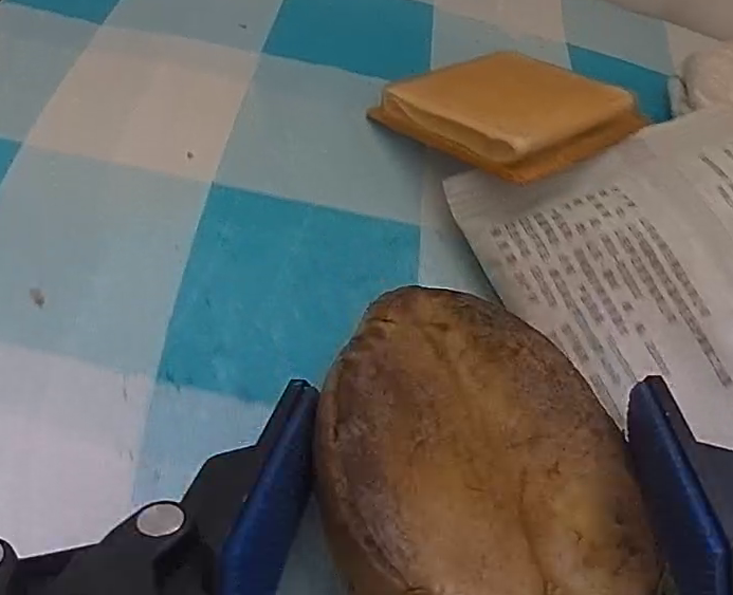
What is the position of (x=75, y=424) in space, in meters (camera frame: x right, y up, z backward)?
(-0.060, -0.027, -0.122)

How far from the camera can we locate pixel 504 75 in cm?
18.7

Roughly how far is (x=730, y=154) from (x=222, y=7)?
0.559ft

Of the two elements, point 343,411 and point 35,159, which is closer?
point 343,411

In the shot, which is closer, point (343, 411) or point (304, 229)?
point (343, 411)

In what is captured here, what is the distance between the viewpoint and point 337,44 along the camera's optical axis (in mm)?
203

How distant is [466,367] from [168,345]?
0.211ft

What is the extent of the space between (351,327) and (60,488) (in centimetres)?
7.4

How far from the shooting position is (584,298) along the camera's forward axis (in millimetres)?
144

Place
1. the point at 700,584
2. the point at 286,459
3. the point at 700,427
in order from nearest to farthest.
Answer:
the point at 700,584 → the point at 286,459 → the point at 700,427

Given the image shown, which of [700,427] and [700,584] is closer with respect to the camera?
[700,584]

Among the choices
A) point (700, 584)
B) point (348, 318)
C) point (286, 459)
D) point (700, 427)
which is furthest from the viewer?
point (348, 318)

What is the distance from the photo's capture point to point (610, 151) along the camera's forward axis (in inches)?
6.45

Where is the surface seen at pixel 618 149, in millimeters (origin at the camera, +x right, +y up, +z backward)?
(68, 40, -164)

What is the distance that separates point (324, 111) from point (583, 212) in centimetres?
8.1

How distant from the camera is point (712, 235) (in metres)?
0.144

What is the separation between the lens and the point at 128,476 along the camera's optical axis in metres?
0.119

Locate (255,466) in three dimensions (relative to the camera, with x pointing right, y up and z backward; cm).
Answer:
(-1.7, -2.6, -9.6)

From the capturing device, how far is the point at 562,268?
0.486ft

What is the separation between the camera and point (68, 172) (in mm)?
155

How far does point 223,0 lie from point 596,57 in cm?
14.6

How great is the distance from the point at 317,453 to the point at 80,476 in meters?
0.050

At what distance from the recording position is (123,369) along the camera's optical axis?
13.1 cm
